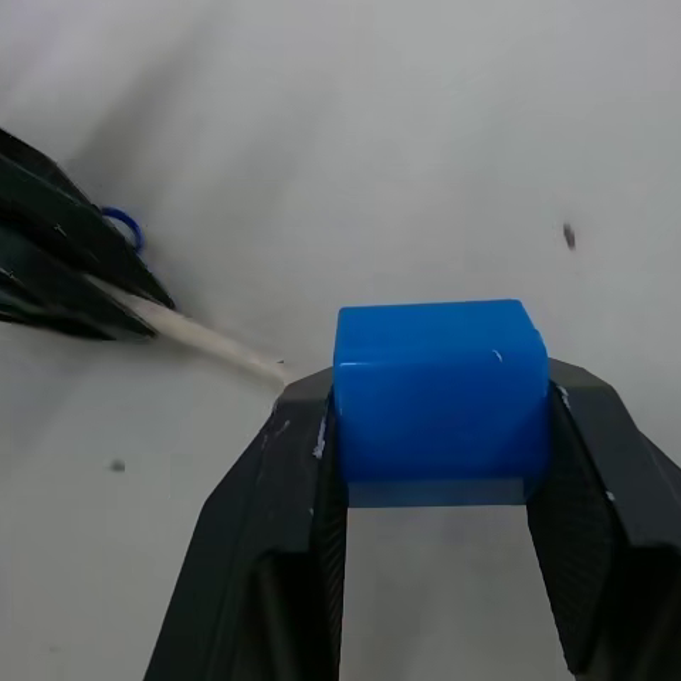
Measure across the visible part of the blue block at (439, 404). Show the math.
Real size ≈ 2.9 cm
Edges: (335, 407), (548, 401)
Size in pixels = √((548 - 335)² + (407 - 401)²) = 213 px
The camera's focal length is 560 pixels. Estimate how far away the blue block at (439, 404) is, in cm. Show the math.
Distance = focal length × real size / size in pixels = 560 × 2.9 / 213 = 7.6 cm
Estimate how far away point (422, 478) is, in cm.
7.7
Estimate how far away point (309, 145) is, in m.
0.170
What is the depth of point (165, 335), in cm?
13.4
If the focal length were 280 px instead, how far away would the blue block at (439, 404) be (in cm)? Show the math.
Distance = focal length × real size / size in pixels = 280 × 2.9 / 213 = 3.8 cm
